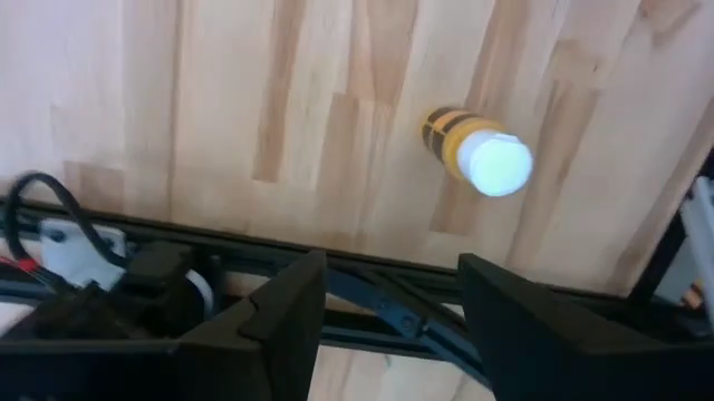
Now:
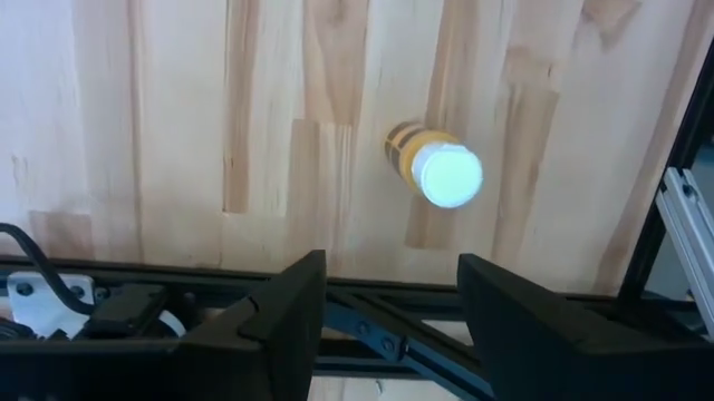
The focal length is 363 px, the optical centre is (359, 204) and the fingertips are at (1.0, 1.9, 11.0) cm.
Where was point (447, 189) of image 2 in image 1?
[496, 178]
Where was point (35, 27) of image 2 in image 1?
out of view
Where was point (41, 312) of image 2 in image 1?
[74, 260]
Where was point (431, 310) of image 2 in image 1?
[451, 293]
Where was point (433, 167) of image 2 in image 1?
[484, 154]
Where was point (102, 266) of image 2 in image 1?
[132, 221]
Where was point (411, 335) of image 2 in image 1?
[431, 316]
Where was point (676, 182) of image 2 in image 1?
[705, 191]
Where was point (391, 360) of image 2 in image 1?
[409, 338]
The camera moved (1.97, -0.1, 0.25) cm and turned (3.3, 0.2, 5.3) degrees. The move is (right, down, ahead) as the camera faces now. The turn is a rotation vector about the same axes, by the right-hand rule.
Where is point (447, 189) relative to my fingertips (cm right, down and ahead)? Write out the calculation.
In image 1: (496, 178)
Lens distortion: small
With the camera's turn undone = (496, 178) rotated by (-3.3, -0.2, -5.3) degrees = (492, 187)
Parallax in x = 492 - 447 = 45 px
Pixels from centre = 492 - 359 = 133 px
Depth = (focal length * move right - pixels from centre * move ahead) / parallax = (363 * 1.97 - 133 * 0.25) / 45 = (715.11 - 33.25) / 45 = 681.86 / 45 = 15.2 cm
Right of the camera = (x - centre x) * depth / focal length = (447 - 359) * 15.2 / 363 = 3.7 cm
Down from the camera = (y - centre y) * depth / focal length = (189 - 204) * 15.2 / 363 = -0.6 cm
From the fingertips = (right, down, depth) - fingertips = (3.7, -0.6, 15.2) - (1.0, 1.9, 11.0) = (2.7, -2.5, 4.2) cm
If I closed now, would that point be between the fingertips? no
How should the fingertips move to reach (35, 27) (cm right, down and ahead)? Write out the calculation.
In image 1: out of view, so can't triangulate
Depth by eye: about 20.7 cm
Right of the camera: about -18.8 cm
Down from the camera: about -10.2 cm
From the fingertips = (right, down, depth) - fingertips = (-18.8, -10.2, 20.7) - (1.0, 1.9, 11.0) = (-19.8, -12.1, 9.7) cm
If I closed now, would that point be between the fingertips? no
